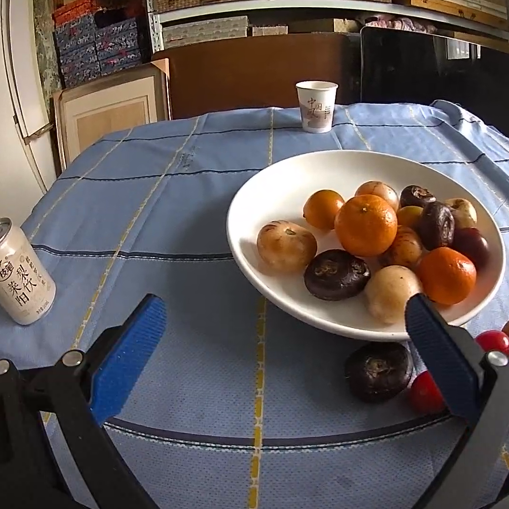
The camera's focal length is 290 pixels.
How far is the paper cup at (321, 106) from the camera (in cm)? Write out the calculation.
True size ≈ 5.9 cm
Endpoints: (300, 106), (334, 106)
Apparent size = 334 - 300 = 34 px
Depth = focal length × true size / apparent size = 290 × 5.9 / 34 = 50.3 cm
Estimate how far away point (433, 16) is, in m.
1.068
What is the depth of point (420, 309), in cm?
9.7
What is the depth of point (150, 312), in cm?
9.6
